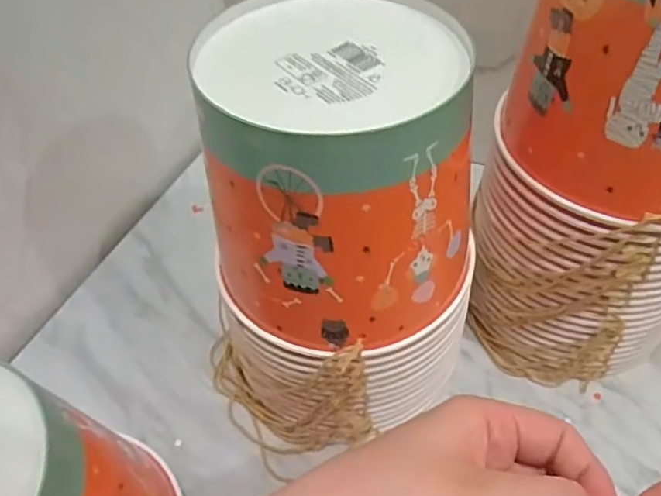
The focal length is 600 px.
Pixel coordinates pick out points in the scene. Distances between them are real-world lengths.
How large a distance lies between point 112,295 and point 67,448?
243 millimetres

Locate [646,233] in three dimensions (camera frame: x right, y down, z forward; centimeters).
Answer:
(17.1, -0.8, 31.1)

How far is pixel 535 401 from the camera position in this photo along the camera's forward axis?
41.0 cm

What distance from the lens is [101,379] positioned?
1.457 feet

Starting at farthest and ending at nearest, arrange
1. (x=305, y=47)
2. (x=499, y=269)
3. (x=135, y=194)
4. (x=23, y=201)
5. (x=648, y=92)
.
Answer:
(x=135, y=194), (x=23, y=201), (x=499, y=269), (x=305, y=47), (x=648, y=92)

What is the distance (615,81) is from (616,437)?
0.802 feet

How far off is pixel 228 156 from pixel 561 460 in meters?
0.20

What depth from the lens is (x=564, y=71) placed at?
29.8 cm

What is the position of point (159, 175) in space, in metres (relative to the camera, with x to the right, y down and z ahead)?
(-0.151, -0.062, 0.560)

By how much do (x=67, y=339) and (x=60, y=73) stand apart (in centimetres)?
19.3

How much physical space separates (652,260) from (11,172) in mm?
413

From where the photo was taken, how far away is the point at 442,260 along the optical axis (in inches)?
12.46

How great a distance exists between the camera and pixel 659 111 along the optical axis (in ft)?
0.90

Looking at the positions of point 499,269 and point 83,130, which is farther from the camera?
point 83,130

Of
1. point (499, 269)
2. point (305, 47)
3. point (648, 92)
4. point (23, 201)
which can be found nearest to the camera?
point (648, 92)

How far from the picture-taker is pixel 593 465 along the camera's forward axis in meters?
0.23

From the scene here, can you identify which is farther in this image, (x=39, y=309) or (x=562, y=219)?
(x=39, y=309)

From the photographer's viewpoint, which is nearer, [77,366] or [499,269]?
[499,269]

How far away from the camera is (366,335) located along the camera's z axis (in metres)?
0.32

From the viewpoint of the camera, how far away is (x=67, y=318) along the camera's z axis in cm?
48.8

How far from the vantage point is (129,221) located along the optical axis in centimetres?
54.5

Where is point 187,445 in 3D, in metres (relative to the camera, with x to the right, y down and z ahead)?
(-0.096, 0.135, 0.405)

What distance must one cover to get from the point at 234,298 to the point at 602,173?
0.21 meters
